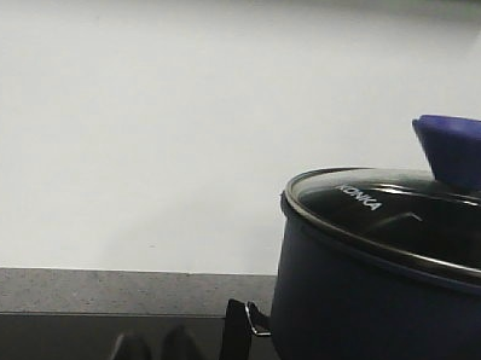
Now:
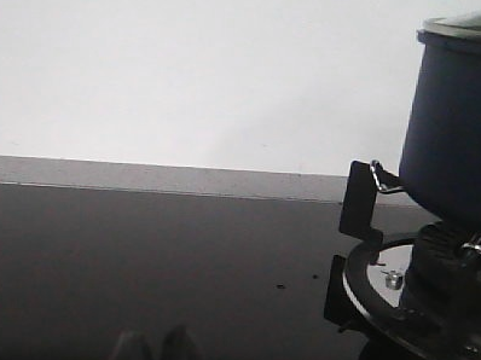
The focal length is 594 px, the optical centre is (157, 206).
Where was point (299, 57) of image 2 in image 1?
[183, 163]
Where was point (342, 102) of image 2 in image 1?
[226, 204]
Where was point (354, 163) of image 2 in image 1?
[231, 301]
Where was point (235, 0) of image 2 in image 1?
[118, 109]
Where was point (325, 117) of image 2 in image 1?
[211, 219]
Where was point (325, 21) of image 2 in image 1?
[207, 129]
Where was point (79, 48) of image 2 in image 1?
out of view
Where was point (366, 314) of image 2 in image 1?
out of view
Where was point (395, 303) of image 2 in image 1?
out of view
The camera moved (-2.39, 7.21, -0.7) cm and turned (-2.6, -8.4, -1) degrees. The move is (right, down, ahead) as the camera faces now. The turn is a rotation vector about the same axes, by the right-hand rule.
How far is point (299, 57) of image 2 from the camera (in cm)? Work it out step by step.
In image 1: (183, 163)
Lens distortion: small
Corrected for the turn = (183, 163) rotated by (2.6, 8.4, 1) degrees = (273, 136)
Parallax in y = 136 - 57 = 79 px
Pixels from centre = 136 - 206 = -70 px
Depth = (focal length * move down - pixels from centre * move ahead) / parallax = (594 * 7.21 - (-70) * (-0.7)) / 79 = (4282.74 - 49) / 79 = 4233.74 / 79 = 53.6 cm
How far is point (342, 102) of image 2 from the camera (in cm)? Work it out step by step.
In image 1: (226, 204)
Lens distortion: small
Corrected for the turn = (226, 204) rotated by (2.6, 8.4, 1) degrees = (317, 179)
Parallax in y = 179 - 102 = 77 px
Pixels from centre = 179 - 206 = -27 px
Depth = (focal length * move down - pixels from centre * move ahead) / parallax = (594 * 7.21 - (-27) * (-0.7)) / 77 = (4282.74 - 18.9) / 77 = 4263.84 / 77 = 55.4 cm
